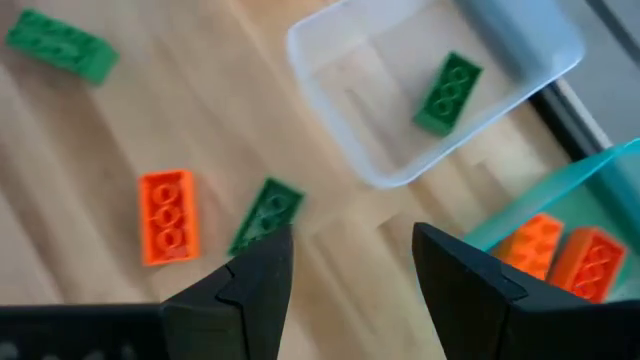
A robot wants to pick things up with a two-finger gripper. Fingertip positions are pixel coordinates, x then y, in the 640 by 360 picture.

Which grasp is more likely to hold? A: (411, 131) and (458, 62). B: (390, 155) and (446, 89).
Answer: A

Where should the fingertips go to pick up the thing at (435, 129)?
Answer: [[413, 84], [467, 114]]

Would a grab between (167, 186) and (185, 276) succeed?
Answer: No

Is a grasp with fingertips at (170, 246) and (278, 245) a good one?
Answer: No

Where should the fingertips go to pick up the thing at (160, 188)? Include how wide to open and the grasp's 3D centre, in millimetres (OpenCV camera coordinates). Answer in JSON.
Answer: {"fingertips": [[136, 222], [213, 212]], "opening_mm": 56, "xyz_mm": [-113, 28, 244]}

